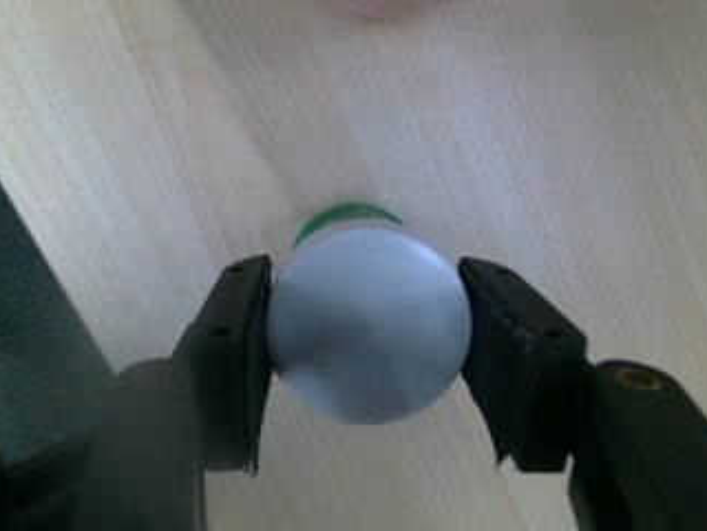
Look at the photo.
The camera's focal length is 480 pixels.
Work out how far the small bottle at pixel [367, 332] is from the camera's viewpoint.
a: 27.6cm
b: 48.7cm
c: 8.8cm
d: 15.6cm
c
Work out how far the surface at [290, 412] is from the camera's viewpoint.
a: 6.8cm
b: 17.0cm
c: 4.3cm
d: 10.8cm
b
Work out how far the surface at [149, 58] is from the camera's viewpoint.
a: 7.0cm
b: 14.0cm
b
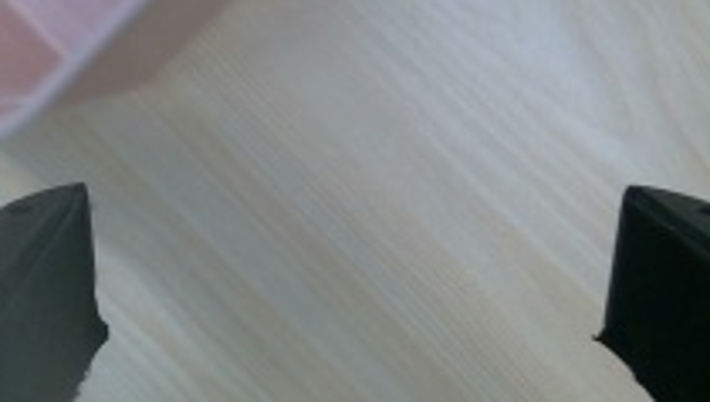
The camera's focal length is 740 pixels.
Work out how far the surface at [197, 265] is from the camera's viewpoint.
a: 39.0cm
b: 88.9cm
c: 25.8cm
d: 58.9cm
c
Work out how far the surface at [82, 32] is from the camera's viewpoint.
a: 23.9cm
b: 44.5cm
a
Work out how far the surface at [343, 258] is from the camera's viewpoint.
a: 16.4cm
b: 26.2cm
c: 10.2cm
b
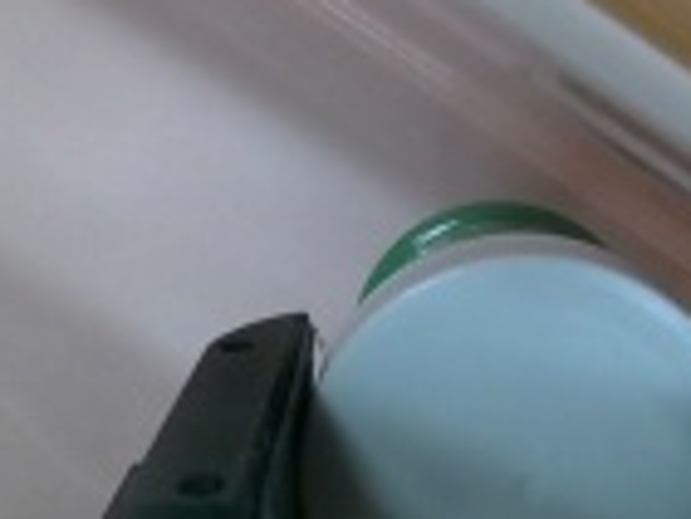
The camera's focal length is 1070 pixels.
Work out how far the surface at [149, 129] is from the camera's viewpoint.
a: 40.4cm
b: 3.8cm
c: 8.4cm
d: 18.4cm
d
Work out how far the surface at [281, 115] is from the camera's viewpoint.
a: 11.0cm
b: 18.1cm
b
Work out how far the surface at [389, 66] is from the camera's viewpoint.
a: 135.6cm
b: 34.9cm
c: 68.8cm
d: 17.7cm
d
